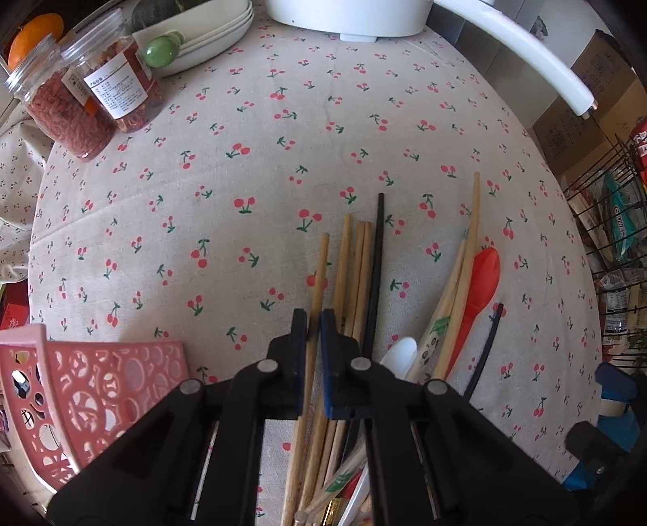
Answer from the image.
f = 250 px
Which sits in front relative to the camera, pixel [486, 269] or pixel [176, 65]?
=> Pixel [486, 269]
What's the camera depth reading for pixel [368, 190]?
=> 154 millimeters
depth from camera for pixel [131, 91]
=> 131 millimeters
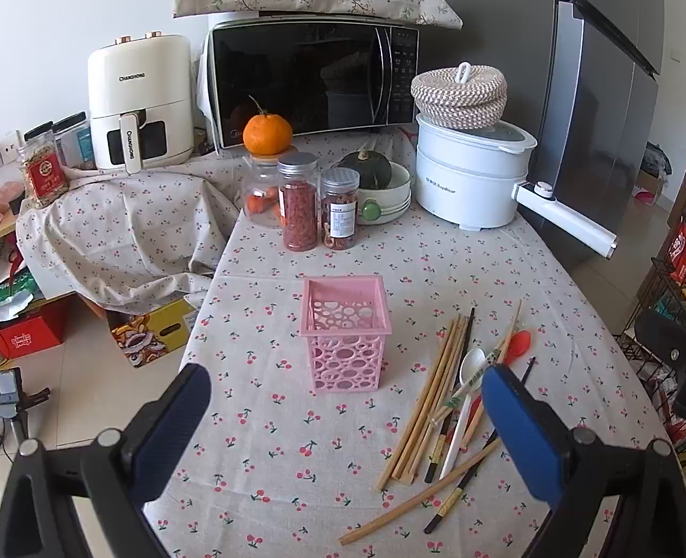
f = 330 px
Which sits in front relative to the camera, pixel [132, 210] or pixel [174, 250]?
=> Pixel [132, 210]
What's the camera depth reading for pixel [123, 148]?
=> 471 millimeters
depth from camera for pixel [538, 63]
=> 500 millimeters
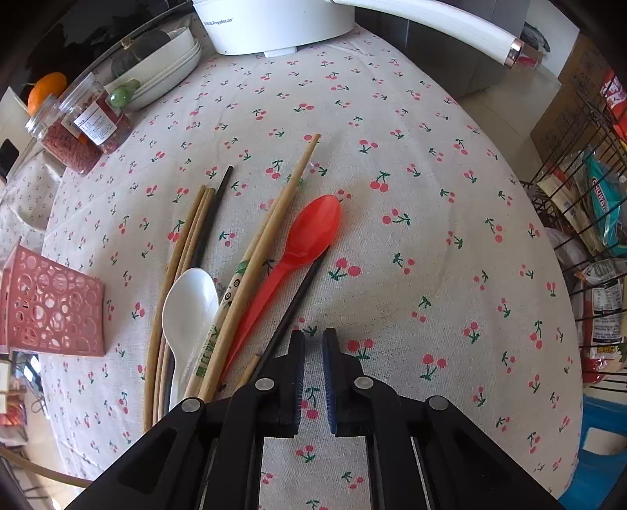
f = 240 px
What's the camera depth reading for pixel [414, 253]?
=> 133 millimeters
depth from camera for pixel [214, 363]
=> 117 millimeters
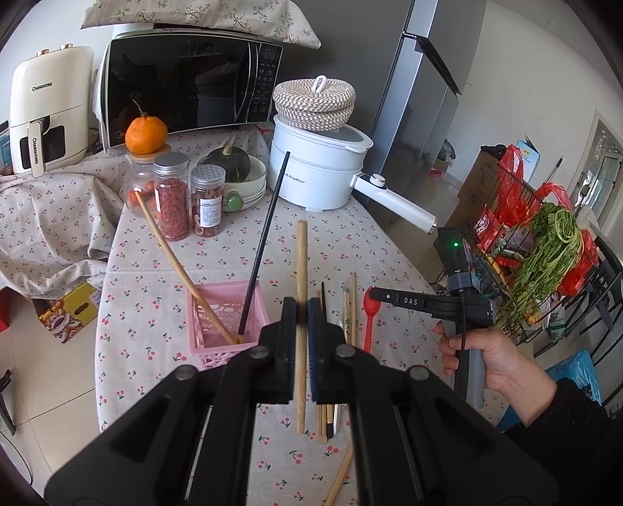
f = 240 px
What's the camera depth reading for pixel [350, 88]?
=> 403 millimeters
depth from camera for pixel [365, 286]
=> 414 millimeters
